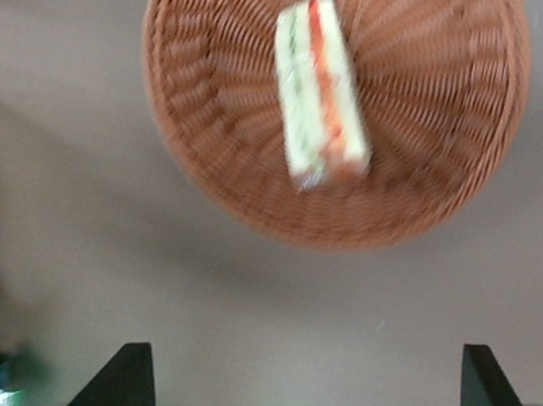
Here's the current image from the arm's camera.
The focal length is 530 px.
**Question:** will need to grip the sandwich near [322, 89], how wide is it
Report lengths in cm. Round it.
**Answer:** roughly 5 cm

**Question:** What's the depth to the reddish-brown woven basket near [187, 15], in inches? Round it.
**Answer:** roughly 16 in

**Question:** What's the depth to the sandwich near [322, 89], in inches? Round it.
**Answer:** roughly 14 in

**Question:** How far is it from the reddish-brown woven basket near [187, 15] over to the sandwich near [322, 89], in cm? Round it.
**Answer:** roughly 14 cm

